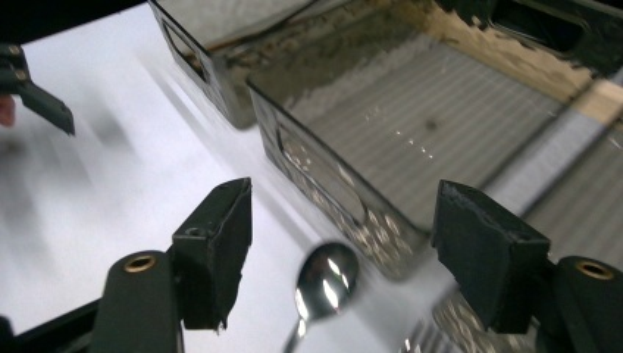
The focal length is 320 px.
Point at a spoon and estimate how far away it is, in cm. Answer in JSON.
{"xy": [319, 283], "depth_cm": 19.0}
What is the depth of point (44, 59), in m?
0.371
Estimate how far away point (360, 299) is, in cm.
19.8
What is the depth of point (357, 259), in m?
0.195
